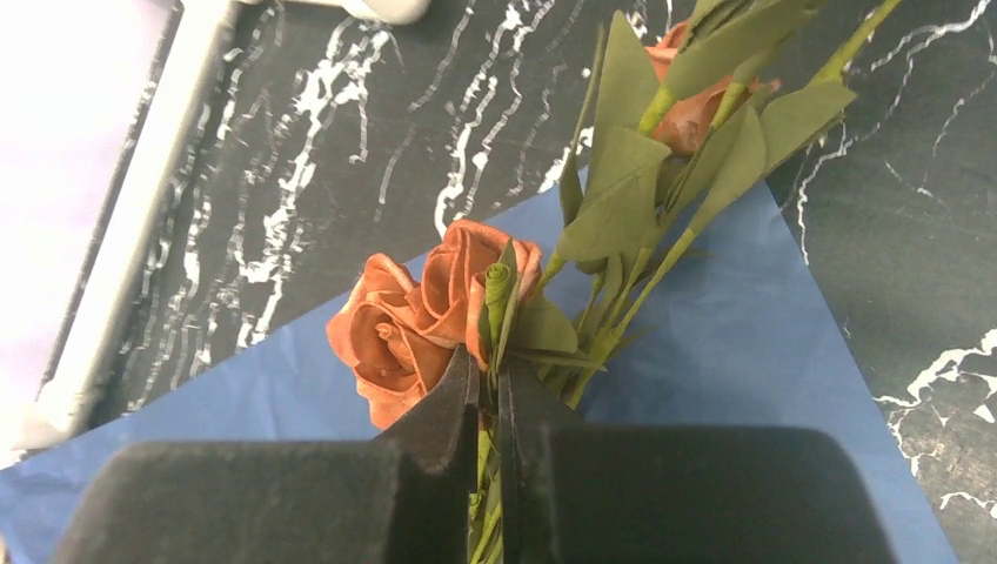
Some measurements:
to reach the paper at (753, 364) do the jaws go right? yep
